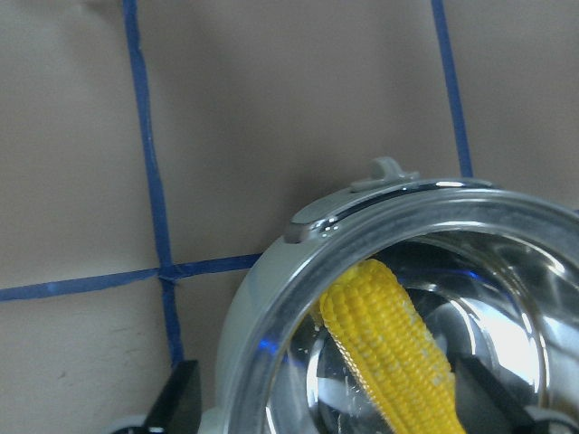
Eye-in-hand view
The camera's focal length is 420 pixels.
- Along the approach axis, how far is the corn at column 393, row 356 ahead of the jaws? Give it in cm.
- Approximately 6.6 cm.
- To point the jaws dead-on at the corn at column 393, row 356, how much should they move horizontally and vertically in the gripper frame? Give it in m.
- It's 0.042 m right and 0.026 m down in the gripper's frame.
